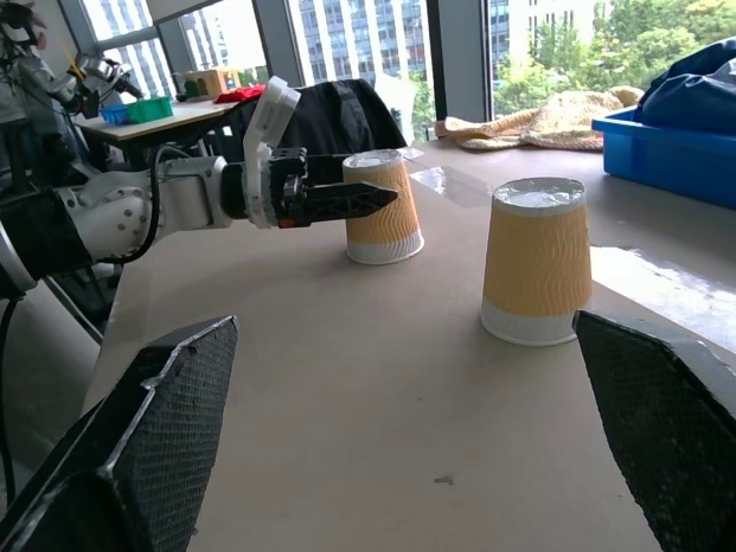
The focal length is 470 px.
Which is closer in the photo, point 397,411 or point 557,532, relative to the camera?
point 557,532

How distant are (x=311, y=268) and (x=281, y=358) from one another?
0.426 feet

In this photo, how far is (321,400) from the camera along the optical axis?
0.912 ft

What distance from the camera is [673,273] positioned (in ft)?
1.070

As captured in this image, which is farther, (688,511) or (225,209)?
(225,209)

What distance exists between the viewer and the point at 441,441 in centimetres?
23.7

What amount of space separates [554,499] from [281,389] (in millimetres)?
167

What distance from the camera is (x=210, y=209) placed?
1.293 feet

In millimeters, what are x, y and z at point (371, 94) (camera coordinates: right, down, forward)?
(8, -416, 1066)

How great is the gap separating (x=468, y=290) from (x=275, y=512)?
8.13 inches

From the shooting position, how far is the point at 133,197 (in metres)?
0.367

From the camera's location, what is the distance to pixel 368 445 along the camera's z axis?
0.798 ft

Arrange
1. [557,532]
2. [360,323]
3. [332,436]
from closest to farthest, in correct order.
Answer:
[557,532] → [332,436] → [360,323]

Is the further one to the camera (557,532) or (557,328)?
(557,328)

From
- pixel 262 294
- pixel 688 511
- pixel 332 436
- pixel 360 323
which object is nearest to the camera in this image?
pixel 688 511

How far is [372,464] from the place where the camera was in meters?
0.232

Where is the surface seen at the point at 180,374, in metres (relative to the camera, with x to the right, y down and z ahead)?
(-0.030, 0.016, 0.074)

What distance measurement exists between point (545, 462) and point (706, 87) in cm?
39.7

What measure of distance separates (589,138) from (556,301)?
42.9cm

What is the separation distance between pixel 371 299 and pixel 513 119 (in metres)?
0.493

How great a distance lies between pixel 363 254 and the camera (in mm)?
421

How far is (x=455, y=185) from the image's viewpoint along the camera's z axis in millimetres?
577

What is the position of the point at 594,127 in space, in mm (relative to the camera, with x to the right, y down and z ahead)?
(254, -167, 525)
